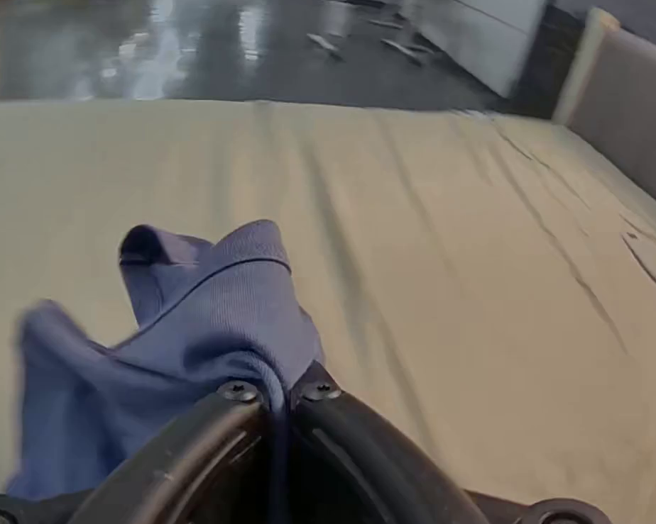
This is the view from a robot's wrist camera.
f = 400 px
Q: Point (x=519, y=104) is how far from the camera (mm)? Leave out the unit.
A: 2830
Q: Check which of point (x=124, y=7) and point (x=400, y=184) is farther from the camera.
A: point (x=124, y=7)
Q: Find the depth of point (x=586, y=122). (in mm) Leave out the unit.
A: 1002
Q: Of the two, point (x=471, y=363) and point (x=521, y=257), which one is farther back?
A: point (x=521, y=257)
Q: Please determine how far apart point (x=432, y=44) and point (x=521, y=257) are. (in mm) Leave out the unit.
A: 3815
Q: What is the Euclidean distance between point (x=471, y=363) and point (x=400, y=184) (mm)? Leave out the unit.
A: 348
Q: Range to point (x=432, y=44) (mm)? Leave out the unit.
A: 3630
